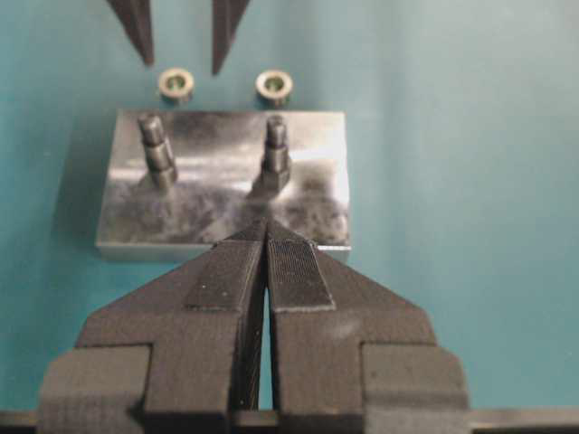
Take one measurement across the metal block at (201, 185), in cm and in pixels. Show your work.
Actual span ~ 14.5 cm
Endpoints: (106, 185), (347, 185)
Apparent span = 347 - 106 = 241 px
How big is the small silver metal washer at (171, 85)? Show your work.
Actual span ~ 2.4 cm
Endpoints: (158, 85), (194, 85)
Apparent span = 194 - 158 = 36 px
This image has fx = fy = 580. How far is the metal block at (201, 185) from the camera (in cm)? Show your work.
Depth = focal length * actual span / apparent span = 580 * 14.5 / 241 = 34.9 cm
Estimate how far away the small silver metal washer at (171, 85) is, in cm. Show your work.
Depth = focal length * actual span / apparent span = 580 * 2.4 / 36 = 38.7 cm
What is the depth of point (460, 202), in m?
0.365
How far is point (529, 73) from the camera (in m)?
0.413
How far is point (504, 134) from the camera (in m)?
0.389
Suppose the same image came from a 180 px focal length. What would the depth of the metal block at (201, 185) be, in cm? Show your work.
Depth = focal length * actual span / apparent span = 180 * 14.5 / 241 = 10.8 cm
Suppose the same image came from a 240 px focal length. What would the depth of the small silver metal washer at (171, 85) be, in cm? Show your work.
Depth = focal length * actual span / apparent span = 240 * 2.4 / 36 = 16.0 cm
